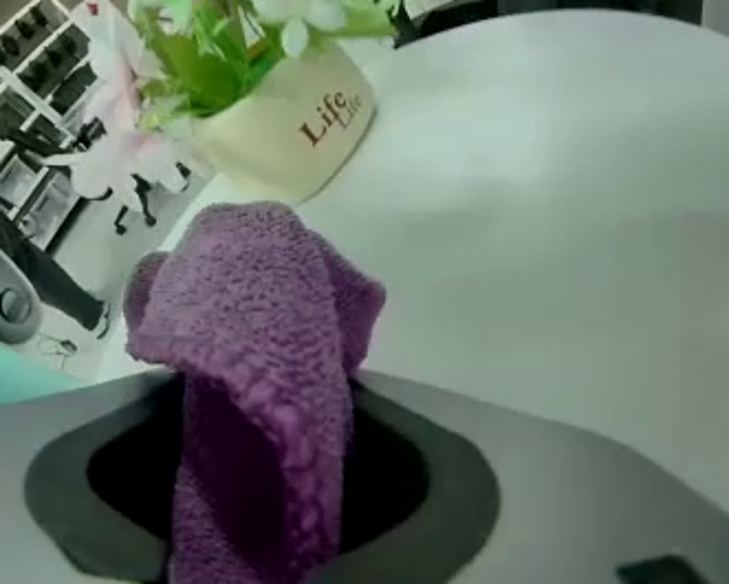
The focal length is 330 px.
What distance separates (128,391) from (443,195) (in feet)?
0.50

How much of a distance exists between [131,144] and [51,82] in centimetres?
374.0

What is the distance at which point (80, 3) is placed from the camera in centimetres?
176.5

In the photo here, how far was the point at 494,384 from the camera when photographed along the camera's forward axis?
0.13m

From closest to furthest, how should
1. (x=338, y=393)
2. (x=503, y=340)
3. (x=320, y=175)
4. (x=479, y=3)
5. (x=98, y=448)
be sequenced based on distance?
(x=98, y=448) < (x=338, y=393) < (x=503, y=340) < (x=320, y=175) < (x=479, y=3)

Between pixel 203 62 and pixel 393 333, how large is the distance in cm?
16.0

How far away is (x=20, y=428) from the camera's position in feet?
0.15

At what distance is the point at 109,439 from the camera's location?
0.187ft

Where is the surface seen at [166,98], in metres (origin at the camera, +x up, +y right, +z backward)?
(0.101, -0.102, -0.134)

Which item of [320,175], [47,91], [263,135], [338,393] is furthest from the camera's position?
[47,91]

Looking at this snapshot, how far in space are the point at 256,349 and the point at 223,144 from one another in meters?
0.14

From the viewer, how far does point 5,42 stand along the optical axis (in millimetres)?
1317

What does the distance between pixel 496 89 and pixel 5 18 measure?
4400 millimetres

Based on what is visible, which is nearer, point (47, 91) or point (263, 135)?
point (263, 135)

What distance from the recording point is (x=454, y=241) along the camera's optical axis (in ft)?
0.50

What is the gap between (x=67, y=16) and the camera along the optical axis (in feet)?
5.43

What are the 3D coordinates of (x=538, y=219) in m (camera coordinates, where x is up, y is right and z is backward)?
(0.027, 0.074, -0.139)

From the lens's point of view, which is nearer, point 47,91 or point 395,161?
point 395,161

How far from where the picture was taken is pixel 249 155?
166 mm

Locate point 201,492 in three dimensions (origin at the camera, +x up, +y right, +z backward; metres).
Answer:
(-0.056, -0.039, -0.080)

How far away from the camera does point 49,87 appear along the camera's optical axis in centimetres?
182.2

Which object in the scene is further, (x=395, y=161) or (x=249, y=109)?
(x=395, y=161)

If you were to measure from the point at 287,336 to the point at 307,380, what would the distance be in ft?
0.04
